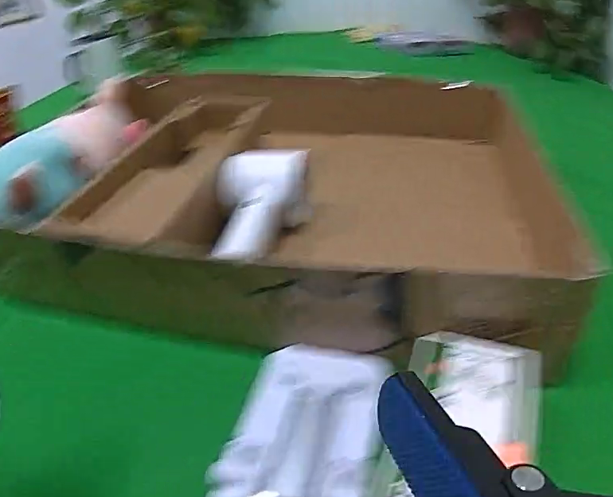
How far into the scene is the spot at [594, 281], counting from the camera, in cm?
About 22.0 centimetres
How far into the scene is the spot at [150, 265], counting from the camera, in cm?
About 26.1 centimetres
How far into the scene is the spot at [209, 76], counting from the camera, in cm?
About 55.4 centimetres
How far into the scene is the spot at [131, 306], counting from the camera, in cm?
About 28.5 centimetres
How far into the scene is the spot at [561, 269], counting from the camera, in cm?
About 28.8 centimetres
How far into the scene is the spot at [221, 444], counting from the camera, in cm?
About 23.4 centimetres
